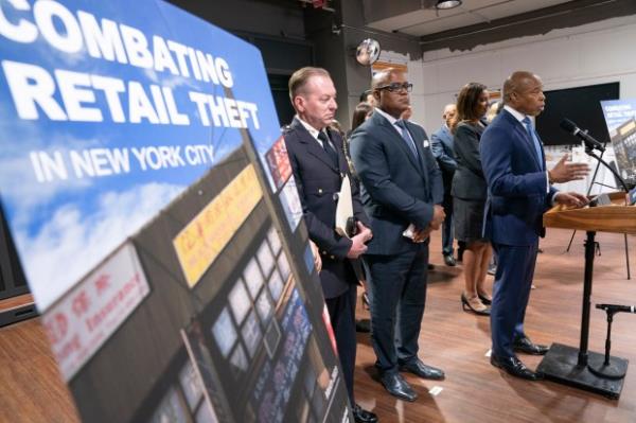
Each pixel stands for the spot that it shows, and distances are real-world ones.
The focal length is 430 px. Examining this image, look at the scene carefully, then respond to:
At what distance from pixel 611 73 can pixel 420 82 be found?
9.28 feet

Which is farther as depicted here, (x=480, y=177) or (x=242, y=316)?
(x=480, y=177)

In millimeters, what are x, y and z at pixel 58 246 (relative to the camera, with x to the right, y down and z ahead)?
(-242, 33, 399)

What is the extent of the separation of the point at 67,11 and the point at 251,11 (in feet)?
18.0

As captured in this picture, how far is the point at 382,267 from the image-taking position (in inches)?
78.4

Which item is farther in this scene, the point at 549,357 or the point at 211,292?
the point at 549,357

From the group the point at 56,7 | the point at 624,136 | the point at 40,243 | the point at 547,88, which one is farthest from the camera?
the point at 547,88

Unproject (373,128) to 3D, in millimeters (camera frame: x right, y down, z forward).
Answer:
(251, -373, 1929)

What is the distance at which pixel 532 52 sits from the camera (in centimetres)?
641

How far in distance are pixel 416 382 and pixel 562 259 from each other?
2770mm

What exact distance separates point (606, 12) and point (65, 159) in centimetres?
724

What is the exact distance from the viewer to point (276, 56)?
5668 millimetres

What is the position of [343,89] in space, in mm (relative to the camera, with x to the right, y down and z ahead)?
(365, -1715, 6008)

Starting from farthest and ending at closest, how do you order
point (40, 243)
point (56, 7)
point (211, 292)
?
point (211, 292) > point (56, 7) > point (40, 243)

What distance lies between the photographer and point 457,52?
715 cm

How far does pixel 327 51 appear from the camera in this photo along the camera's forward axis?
6.09 meters

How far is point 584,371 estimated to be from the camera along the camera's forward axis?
2.13 m

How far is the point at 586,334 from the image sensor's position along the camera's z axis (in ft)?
6.93

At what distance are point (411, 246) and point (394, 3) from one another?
5011mm

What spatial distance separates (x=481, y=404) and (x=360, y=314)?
129 cm

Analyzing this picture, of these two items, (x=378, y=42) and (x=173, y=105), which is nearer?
(x=173, y=105)

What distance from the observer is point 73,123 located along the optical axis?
45cm

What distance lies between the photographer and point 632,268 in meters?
3.78
